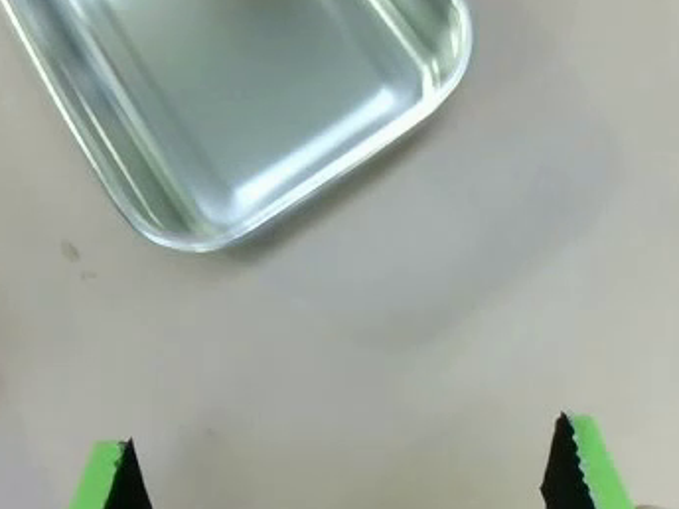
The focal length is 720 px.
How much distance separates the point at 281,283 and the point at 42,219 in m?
0.103

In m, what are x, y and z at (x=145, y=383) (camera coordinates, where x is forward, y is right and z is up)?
(0.267, -0.075, -0.050)

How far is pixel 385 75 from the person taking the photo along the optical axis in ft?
0.863

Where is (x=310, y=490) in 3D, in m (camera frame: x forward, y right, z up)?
(0.259, -0.010, -0.088)

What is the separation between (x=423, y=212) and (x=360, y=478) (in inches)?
4.02

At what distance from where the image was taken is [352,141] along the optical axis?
0.261 meters

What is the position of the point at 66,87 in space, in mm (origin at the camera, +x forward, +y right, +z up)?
(228, -93, 57)

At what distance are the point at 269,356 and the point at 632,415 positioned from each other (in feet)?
0.459

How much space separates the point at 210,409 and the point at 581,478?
17.2cm

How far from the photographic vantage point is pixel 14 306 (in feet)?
0.897

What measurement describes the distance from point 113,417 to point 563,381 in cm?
17.3

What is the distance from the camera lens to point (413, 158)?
269 mm

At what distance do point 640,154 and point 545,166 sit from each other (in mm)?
40

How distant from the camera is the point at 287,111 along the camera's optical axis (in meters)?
0.265

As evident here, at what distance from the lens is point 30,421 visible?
26.8cm

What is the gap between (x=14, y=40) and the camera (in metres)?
0.285

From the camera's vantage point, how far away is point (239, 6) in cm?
27.1

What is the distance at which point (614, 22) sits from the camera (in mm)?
269
